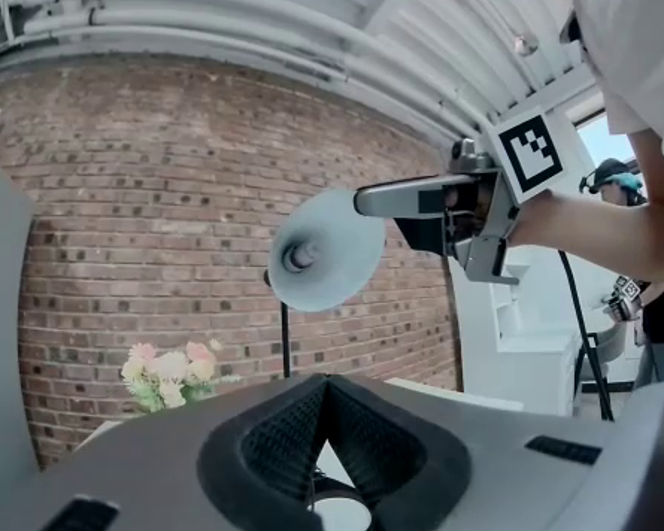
How far is the thin pole at (285, 333) from where the picture was taken?
Answer:
roughly 0.443 metres
How far into the scene is the point at (169, 212), counting from the camera?
Answer:
roughly 0.826 metres
i need the depth for the point at (384, 61)
Answer:
roughly 1.310 metres
Need depth of the point at (408, 108) from the camera.
Answer:
roughly 1.669 metres
Given the point at (115, 251) and the point at (455, 266), return the one closer to the camera.
Answer:
the point at (115, 251)
Which is nearer to the camera, would you say: the point at (421, 137) or the point at (252, 152)?
Answer:
the point at (252, 152)
